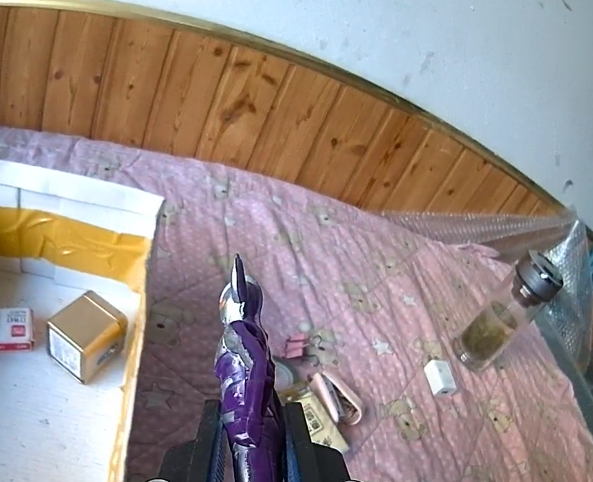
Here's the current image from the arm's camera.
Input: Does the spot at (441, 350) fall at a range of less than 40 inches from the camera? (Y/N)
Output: Y
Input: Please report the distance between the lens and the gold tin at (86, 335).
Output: 10.3 inches
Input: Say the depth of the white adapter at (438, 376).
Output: 17.7 inches
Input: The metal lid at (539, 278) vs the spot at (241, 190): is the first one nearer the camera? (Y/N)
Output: Y
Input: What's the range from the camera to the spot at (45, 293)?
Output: 12.6 inches
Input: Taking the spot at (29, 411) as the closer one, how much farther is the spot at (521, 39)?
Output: 14.4 inches
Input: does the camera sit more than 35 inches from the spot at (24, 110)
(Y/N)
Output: N
